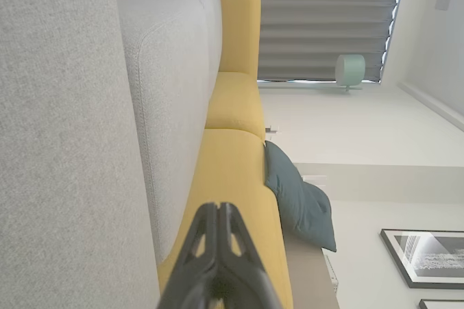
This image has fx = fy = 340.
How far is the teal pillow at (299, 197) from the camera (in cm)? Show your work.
Actual span ~ 47.3 cm
Edges: (280, 148), (319, 247)
Span in pixels = sqrt((319 - 280)**2 + (247 - 148)**2) = 106 px
Depth = focal length * actual span / span in pixels = 340 * 47.3 / 106 = 151.7 cm
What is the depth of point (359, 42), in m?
3.465
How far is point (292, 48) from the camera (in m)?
3.526
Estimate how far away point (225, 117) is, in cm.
183.8
